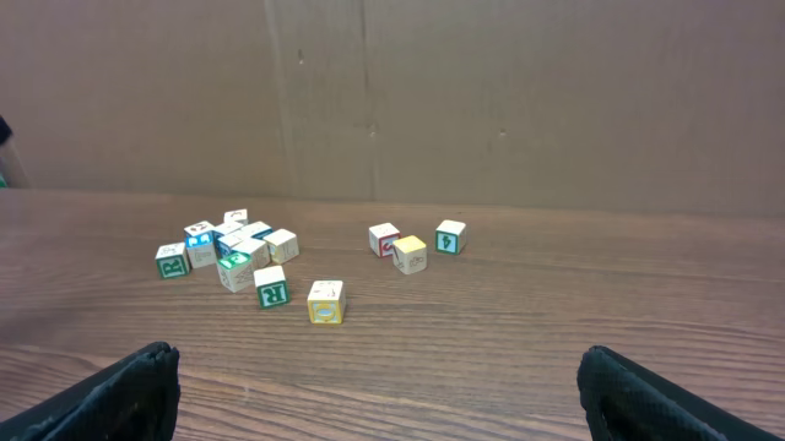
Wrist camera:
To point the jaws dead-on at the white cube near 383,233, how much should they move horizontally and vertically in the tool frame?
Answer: 9mm left, 145mm down
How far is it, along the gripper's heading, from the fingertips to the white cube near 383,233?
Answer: 360mm
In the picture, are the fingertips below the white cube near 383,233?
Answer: yes
